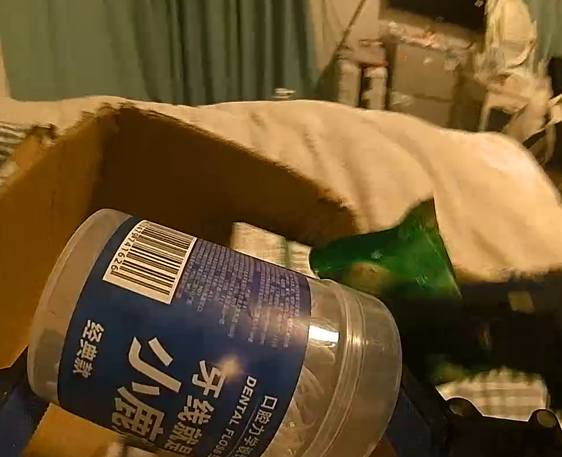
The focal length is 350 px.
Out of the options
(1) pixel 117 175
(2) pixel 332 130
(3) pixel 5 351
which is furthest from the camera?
(2) pixel 332 130

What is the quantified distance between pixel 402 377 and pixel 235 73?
2510mm

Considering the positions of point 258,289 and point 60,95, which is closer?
point 258,289

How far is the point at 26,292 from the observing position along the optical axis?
19.7 centimetres

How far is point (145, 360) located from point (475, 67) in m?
2.527

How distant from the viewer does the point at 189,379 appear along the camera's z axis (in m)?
0.072

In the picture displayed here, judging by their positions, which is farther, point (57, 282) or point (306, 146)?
point (306, 146)

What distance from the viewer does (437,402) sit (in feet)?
0.260

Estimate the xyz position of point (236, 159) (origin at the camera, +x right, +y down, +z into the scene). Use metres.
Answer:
(-0.035, -0.055, 0.280)

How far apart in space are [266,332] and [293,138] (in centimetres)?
53.5

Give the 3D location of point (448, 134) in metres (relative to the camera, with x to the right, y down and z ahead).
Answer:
(0.359, -0.190, 0.665)

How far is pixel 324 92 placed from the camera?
7.185 ft

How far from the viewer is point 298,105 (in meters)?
0.690

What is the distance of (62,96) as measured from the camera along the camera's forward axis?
1.092 metres

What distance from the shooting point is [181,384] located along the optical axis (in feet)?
0.233

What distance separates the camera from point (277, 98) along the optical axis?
1.874 meters

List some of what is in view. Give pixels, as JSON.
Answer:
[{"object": "clear dental floss jar", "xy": [217, 347]}]

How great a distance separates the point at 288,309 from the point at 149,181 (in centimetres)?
23.7
